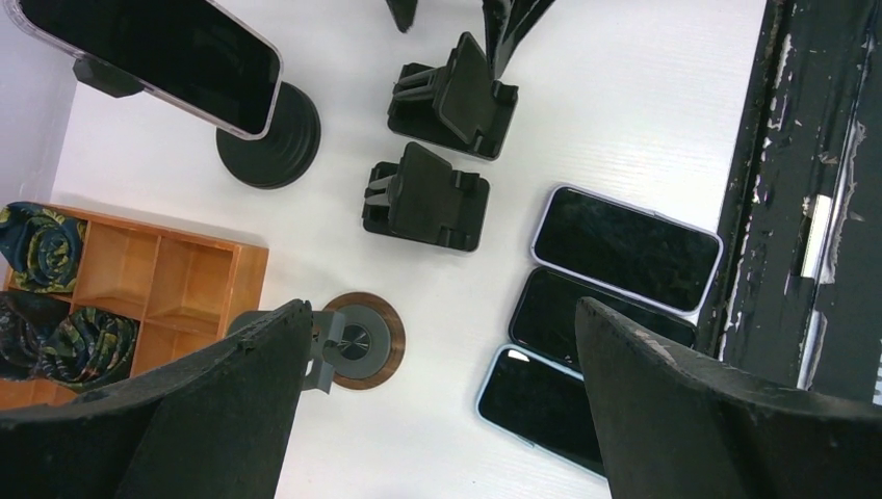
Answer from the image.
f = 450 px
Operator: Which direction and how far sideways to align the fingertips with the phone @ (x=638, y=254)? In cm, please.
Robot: 16.7 centimetres to the right
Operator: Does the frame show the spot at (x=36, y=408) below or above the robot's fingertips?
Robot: below
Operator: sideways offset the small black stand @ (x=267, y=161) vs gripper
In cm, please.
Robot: 17.8 centimetres to the left
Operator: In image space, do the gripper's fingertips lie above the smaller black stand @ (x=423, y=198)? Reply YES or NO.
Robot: NO
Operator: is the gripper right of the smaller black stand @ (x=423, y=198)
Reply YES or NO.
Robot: YES
